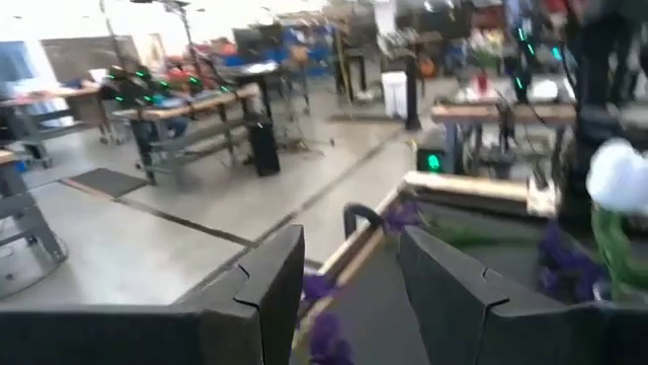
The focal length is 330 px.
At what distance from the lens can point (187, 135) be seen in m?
3.604

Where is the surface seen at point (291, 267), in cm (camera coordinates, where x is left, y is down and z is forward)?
(0.9, 2.0, 8.1)

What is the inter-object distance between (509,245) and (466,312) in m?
0.662

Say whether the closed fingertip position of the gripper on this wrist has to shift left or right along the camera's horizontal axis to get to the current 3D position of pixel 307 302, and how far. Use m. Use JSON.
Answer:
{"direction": "left", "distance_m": 0.043}

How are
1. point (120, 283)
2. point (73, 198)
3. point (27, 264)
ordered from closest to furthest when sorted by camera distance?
point (120, 283) → point (27, 264) → point (73, 198)

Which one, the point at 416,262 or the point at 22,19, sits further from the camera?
the point at 22,19

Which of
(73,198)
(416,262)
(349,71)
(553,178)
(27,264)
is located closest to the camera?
(416,262)

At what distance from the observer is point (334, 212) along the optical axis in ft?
9.196

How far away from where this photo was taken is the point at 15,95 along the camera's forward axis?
176.89 inches

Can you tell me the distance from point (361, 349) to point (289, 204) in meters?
2.630

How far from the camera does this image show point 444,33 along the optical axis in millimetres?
4662

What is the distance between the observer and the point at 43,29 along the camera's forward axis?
4337 millimetres

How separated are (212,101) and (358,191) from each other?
1802mm

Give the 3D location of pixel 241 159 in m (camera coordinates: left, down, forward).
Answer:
(1.120, -0.341, 4.340)

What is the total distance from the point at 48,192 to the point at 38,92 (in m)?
1.482

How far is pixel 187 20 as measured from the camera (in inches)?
172.36

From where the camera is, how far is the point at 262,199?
3243mm

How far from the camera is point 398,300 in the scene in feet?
1.801

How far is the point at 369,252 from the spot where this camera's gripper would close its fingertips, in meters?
0.586

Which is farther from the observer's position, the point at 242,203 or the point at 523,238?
the point at 242,203

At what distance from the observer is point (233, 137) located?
13.893 ft

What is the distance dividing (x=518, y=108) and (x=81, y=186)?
4911mm

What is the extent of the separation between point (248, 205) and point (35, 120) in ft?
12.982

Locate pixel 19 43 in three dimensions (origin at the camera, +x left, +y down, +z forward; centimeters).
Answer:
(408.9, -189.8, 434.6)

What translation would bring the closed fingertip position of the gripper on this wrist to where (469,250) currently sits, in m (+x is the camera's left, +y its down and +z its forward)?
(-0.269, 0.108, 0.528)

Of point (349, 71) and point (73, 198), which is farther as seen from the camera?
point (349, 71)

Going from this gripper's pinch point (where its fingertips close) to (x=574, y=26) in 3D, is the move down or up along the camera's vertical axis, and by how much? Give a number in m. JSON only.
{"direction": "up", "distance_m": 0.297}
